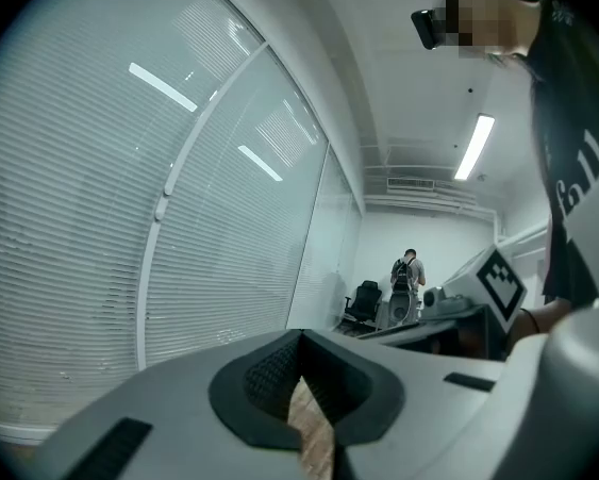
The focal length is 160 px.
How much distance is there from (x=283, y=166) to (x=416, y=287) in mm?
2842

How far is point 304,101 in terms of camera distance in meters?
1.269

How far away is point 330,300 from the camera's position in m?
2.479

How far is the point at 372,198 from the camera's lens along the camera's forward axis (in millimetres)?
3546

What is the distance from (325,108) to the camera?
1.516 meters

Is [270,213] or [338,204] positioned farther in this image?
[338,204]

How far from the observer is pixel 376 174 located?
3385 mm

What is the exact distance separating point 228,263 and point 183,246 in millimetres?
277

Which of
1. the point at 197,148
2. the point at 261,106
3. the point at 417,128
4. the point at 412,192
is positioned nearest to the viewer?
the point at 197,148

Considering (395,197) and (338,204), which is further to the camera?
(395,197)

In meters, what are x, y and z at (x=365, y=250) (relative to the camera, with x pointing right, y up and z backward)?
(1.548, -0.242, -3.608)

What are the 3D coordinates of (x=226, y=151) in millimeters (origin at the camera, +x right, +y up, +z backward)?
(-390, 477, -761)

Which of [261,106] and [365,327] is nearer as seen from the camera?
[261,106]

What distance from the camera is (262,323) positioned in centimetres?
116.9

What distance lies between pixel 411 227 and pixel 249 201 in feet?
12.234

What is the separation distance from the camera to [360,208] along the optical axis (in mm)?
3338

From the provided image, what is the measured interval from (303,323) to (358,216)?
2.474 meters

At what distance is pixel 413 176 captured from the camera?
2995 mm

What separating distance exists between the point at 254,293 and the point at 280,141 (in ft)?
3.718

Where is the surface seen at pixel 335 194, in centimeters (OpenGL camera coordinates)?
(48.3, 61.6, -209.1)

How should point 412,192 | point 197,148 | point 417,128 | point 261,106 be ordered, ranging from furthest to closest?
point 412,192, point 417,128, point 261,106, point 197,148

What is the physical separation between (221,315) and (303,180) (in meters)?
1.263

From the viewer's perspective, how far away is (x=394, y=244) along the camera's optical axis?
3.383 metres
